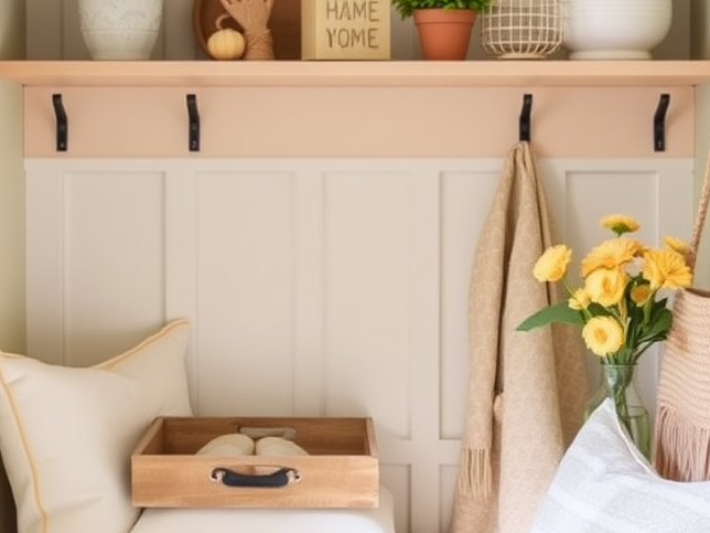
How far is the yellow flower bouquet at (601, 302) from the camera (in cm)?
240.4
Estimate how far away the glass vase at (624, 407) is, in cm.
245.7
